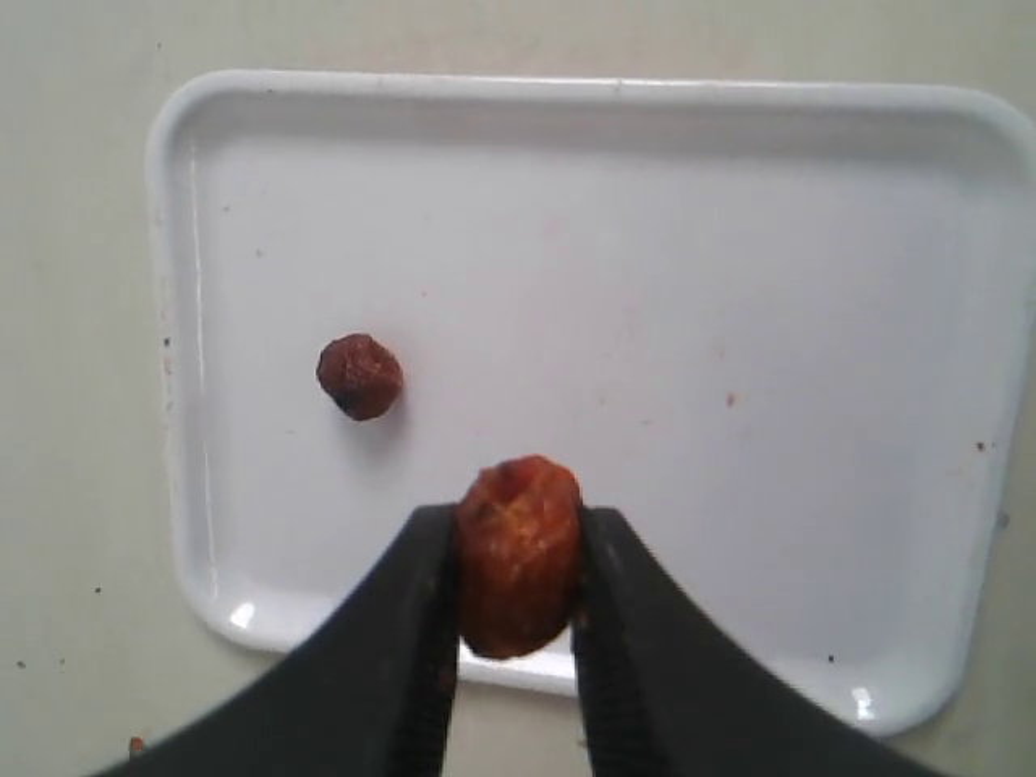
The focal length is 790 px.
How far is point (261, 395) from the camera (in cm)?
26.9
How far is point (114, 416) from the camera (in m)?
0.28
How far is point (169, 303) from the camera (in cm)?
26.6
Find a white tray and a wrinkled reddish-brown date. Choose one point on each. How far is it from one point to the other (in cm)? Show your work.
White tray: at (742, 300), depth ≈ 23.3 cm
Wrinkled reddish-brown date: at (520, 510), depth ≈ 10.8 cm
Offset across the image ≈ 7.5 cm
Depth offset = 23.3 − 10.8 = 12.5 cm
Total distance = √(offset across the image² + depth offset²) = √(7.5² + 12.5²) = 14.6 cm
